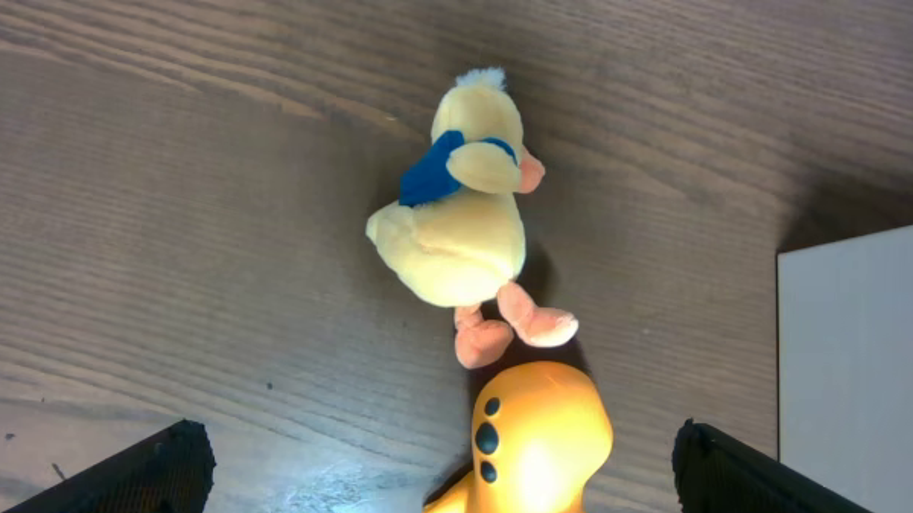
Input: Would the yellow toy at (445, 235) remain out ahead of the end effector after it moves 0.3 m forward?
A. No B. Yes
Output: A
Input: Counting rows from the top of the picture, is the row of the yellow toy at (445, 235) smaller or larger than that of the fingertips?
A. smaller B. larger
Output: A
